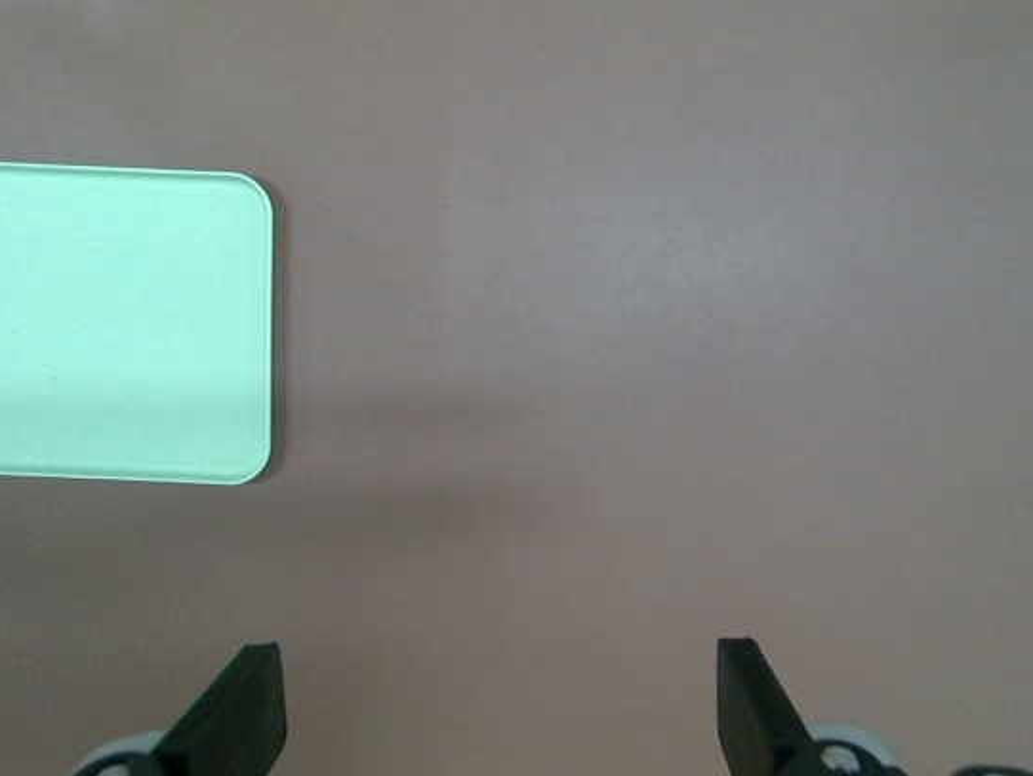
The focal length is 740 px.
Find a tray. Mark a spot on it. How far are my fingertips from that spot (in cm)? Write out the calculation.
Where the fingertips would meet: pixel (501, 651), depth ~ 16.4 cm
Tray: pixel (101, 294), depth ~ 62.7 cm
Ahead = object depth - fingertip depth = 62.7 - 16.4 = 46.3 cm
Right of the fingertips ~ -37.3 cm
Down from the fingertips ~ -13.5 cm
Total distance = sqrt(ahead**2 + right**2 + down**2) = sqrt(46.3**2 + (-37.3)**2 + (-13.5)**2) = 61.0 cm
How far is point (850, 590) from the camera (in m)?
0.657
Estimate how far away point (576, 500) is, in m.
0.649
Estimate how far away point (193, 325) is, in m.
0.630
